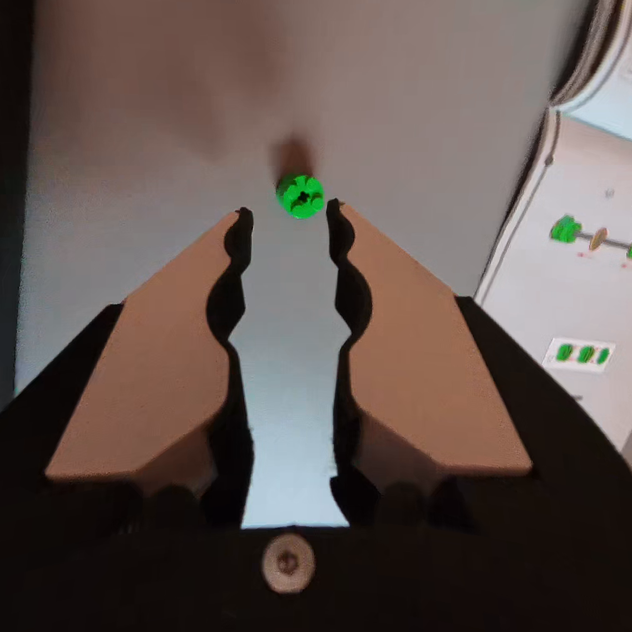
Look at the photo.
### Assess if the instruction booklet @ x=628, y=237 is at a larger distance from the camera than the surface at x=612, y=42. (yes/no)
Yes.

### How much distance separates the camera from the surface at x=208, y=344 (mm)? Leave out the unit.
85

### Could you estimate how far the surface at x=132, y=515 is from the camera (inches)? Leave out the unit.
2.6

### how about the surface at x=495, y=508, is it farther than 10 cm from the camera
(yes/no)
No.

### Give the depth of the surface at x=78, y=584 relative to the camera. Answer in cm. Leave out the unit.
5.2

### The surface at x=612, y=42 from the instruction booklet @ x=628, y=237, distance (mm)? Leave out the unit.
110

